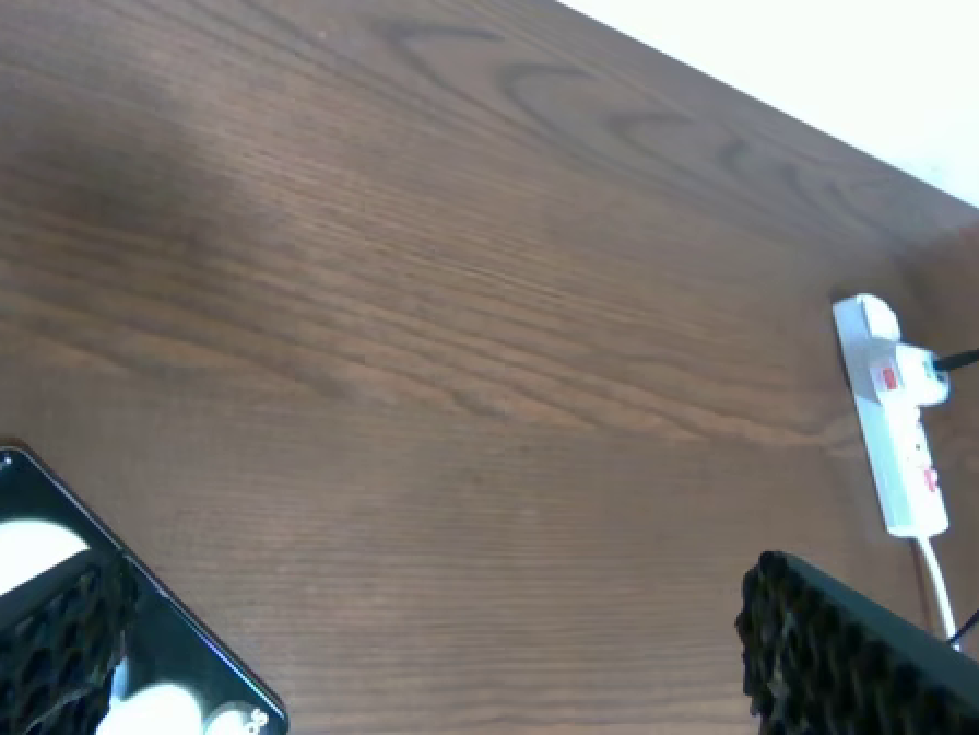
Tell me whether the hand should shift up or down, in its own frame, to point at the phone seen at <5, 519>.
It's down in the gripper's frame.
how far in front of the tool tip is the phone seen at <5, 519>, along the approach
Estimated 5.4 inches.
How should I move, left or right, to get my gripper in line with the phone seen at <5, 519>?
I'd say left.
